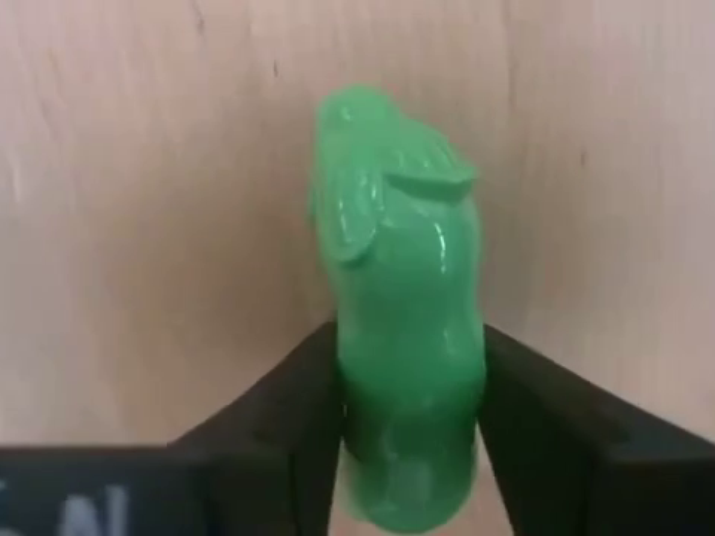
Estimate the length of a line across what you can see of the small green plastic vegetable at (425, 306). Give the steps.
Actual span: about 2.4 cm
Opposite edges: (337, 313), (476, 303)
Apparent span = sqrt((476 - 337)^2 + (313 - 303)^2) = 139 px
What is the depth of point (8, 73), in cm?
7.7
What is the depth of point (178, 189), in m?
0.09
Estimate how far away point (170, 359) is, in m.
0.10
